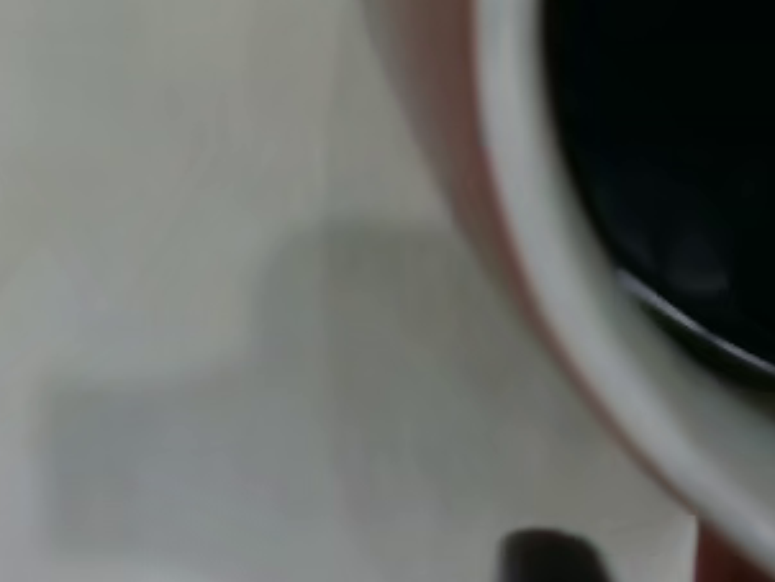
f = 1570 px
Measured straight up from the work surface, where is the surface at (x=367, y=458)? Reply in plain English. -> Measured up from the work surface, the surface at (x=367, y=458) is at 0.0 inches.
